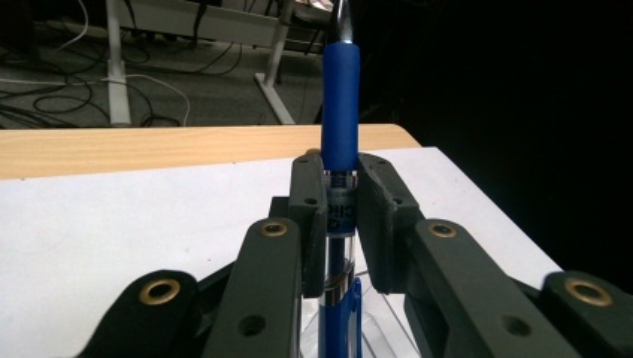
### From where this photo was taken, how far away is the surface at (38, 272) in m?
Approx. 0.241 m.

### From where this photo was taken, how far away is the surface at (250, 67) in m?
Approx. 1.972 m.

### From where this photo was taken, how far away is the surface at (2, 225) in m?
Approx. 0.256 m.

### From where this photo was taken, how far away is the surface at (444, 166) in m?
Approx. 0.566 m.

